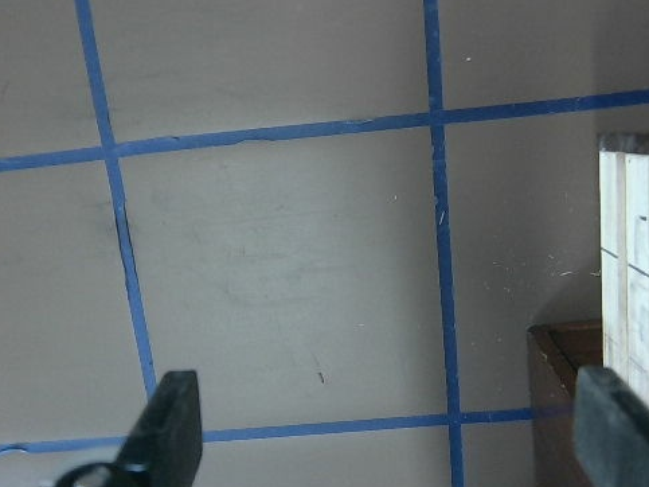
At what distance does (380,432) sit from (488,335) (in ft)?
0.384

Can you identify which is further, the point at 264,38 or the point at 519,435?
the point at 519,435

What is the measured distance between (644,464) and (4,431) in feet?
1.776

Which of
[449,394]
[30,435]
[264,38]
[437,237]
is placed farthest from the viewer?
[30,435]

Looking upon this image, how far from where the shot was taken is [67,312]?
0.499 metres

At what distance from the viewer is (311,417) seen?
50.8 cm

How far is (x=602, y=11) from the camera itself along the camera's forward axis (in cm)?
41.6

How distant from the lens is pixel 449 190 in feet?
1.491

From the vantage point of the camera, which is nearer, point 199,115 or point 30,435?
point 199,115

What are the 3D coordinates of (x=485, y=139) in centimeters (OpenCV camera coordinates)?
(11.5, -7.4, 44.3)

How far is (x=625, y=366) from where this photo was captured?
34.4 centimetres

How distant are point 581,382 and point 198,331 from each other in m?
0.393

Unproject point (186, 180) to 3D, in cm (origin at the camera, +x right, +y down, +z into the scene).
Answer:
(-10.2, -4.6, 46.6)

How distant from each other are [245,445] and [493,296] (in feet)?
0.766

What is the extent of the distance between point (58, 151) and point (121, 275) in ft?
0.337

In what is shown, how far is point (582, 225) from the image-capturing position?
0.454 metres

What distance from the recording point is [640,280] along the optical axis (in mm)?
303

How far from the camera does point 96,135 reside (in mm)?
461

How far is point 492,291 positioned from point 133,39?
31.8 centimetres

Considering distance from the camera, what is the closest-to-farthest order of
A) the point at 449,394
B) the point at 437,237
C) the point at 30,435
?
the point at 437,237
the point at 449,394
the point at 30,435

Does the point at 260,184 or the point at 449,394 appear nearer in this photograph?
the point at 260,184

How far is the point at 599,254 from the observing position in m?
0.460

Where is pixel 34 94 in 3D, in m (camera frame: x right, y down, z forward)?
(-0.210, -0.108, 0.457)
